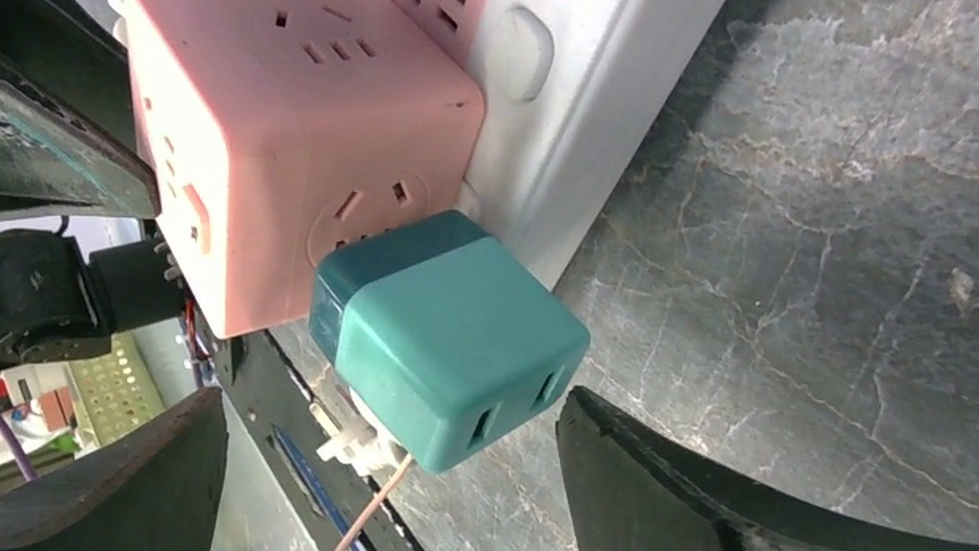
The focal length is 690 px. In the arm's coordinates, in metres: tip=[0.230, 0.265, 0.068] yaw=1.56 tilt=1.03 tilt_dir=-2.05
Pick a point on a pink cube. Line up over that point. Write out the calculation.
Pink cube: at (307, 107)
Going straight down, the gripper lands at: (595, 323)
Gap right in the image ≈ -0.013 m
Gap up in the image ≈ 0.061 m
Image right, in the arm's axes = (cos(yaw), sin(yaw)) = (cos(1.56), sin(1.56)) = (0.011, 1.000)
Image up, in the arm's axes = (-sin(yaw), cos(yaw)) = (-1.000, 0.011)
Move = gap right * image right + gap up * image up = -0.013 * (0.011, 1.000) + 0.061 * (-1.000, 0.011) = (-0.061, -0.012) m
Goal = tip + move = (0.230, 0.265) + (-0.061, -0.012) = (0.169, 0.253) m
Length of the move = sqrt((-0.061)^2 + (-0.012)^2) = 0.062 m
Lined up already (within 0.02 m)? 0.062 >= 0.02, so no
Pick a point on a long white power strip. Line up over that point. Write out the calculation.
Long white power strip: at (578, 50)
Going straight down, the gripper lands at: (595, 323)
Gap right in the image ≈ 0.013 m (measured in the arm's xy plane; from this camera angle, the point appears left of the landing spot)
Gap up in the image ≈ 0.071 m
Image right, in the arm's axes = (cos(yaw), sin(yaw)) = (cos(1.56), sin(1.56)) = (0.011, 1.000)
Image up, in the arm's axes = (-sin(yaw), cos(yaw)) = (-1.000, 0.011)
Move = gap right * image right + gap up * image up = 0.013 * (0.011, 1.000) + 0.071 * (-1.000, 0.011) = (-0.071, 0.014) m
Goal = tip + move = (0.230, 0.265) + (-0.071, 0.014) = (0.159, 0.279) m
Length of the move = sqrt((-0.071)^2 + 0.014^2) = 0.072 m
Lined up already (within 0.02 m)? 0.072 >= 0.02, so no
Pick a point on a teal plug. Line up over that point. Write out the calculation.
Teal plug: at (456, 345)
Going straight down, the gripper lands at: (595, 323)
Gap right in the image ≈ 0.026 m (measured in the arm's xy plane; from this camera angle, the point appears left of the landing spot)
Gap up in the image ≈ 0.027 m (measured in the arm's xy plane; from this camera angle, the point appears below the landing spot)
Image right, in the arm's axes = (cos(yaw), sin(yaw)) = (cos(1.56), sin(1.56)) = (0.011, 1.000)
Image up, in the arm's axes = (-sin(yaw), cos(yaw)) = (-1.000, 0.011)
Move = gap right * image right + gap up * image up = 0.026 * (0.011, 1.000) + 0.027 * (-1.000, 0.011) = (-0.027, 0.026) m
Goal = tip + move = (0.230, 0.265) + (-0.027, 0.026) = (0.203, 0.291) m
Length of the move = sqrt((-0.027)^2 + 0.026^2) = 0.037 m
Lined up already (within 0.02 m)? 0.037 >= 0.02, so no
